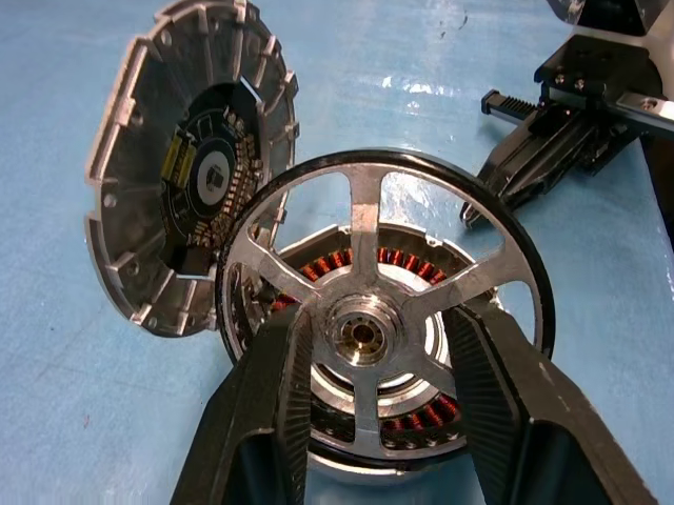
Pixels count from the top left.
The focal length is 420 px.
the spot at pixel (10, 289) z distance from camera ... 0.183 metres.
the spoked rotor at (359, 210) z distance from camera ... 0.089 metres.
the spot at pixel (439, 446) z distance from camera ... 0.103 metres.
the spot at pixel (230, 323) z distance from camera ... 0.110 metres.
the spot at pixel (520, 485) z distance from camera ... 0.064 metres.
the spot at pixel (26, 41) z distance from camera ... 0.309 metres.
